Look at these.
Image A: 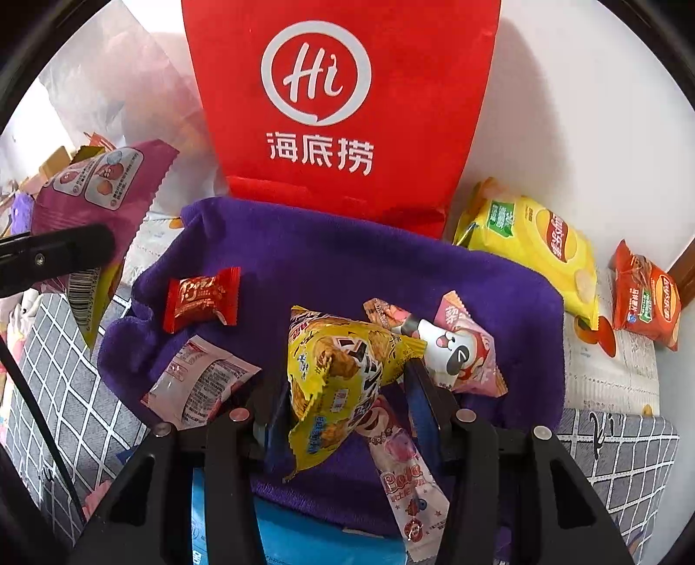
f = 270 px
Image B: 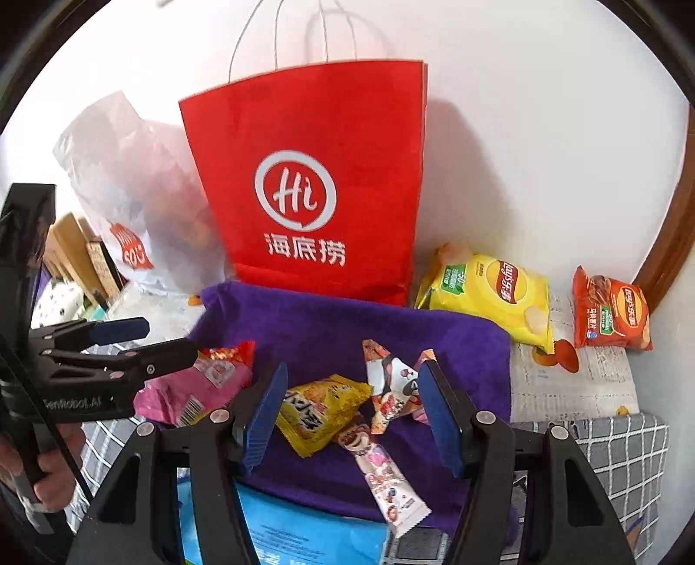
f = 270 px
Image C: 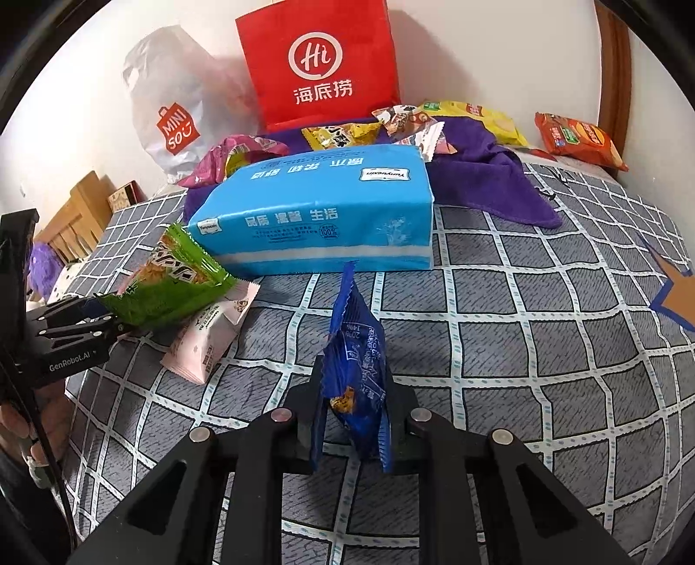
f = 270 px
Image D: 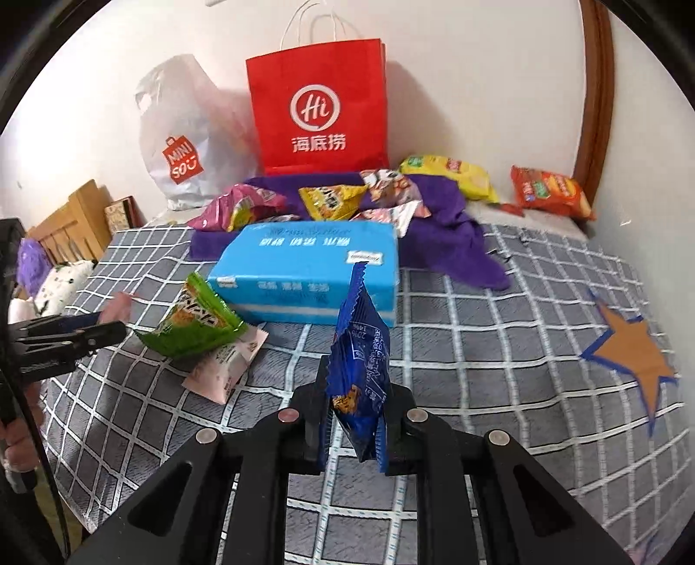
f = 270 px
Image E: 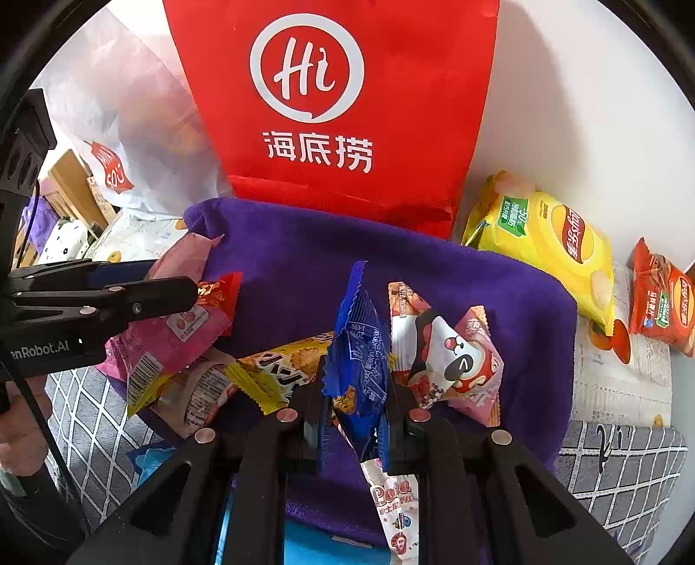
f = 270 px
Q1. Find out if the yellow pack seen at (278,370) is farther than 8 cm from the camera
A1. yep

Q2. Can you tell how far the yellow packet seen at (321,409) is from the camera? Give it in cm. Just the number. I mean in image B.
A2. 20.0

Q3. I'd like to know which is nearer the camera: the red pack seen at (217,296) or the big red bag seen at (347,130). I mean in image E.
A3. big red bag

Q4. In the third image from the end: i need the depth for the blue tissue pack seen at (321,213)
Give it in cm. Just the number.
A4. 13.6

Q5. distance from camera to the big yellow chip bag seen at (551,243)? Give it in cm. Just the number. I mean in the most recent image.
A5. 18.6

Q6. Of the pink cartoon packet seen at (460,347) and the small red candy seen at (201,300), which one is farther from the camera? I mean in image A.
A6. small red candy

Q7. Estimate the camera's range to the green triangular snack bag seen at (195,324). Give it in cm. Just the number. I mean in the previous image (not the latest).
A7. 17.7

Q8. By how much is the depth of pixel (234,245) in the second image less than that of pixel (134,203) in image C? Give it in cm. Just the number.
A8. 29.9

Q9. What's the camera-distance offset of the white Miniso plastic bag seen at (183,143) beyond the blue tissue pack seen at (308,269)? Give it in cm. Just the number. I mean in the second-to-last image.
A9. 16.7

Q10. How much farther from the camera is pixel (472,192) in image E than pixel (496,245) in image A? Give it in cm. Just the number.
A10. 4.8

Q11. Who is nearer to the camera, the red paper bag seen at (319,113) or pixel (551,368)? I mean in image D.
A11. pixel (551,368)

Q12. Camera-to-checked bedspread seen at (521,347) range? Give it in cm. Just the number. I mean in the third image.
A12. 11.7

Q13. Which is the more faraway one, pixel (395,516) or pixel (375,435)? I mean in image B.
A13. pixel (375,435)

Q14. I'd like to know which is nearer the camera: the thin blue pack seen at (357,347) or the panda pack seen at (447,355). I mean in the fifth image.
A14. thin blue pack

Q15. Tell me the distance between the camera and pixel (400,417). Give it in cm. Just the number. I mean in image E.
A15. 7.6

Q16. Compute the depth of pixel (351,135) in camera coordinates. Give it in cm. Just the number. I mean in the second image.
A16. 17.7

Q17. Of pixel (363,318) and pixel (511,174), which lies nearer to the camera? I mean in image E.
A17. pixel (363,318)

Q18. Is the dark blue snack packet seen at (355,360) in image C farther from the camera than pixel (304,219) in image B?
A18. nope

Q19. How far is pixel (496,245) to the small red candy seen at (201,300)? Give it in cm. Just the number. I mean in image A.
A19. 24.7

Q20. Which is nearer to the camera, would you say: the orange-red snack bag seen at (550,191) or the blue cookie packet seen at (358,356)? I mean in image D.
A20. blue cookie packet

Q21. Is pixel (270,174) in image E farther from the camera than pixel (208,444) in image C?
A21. yep

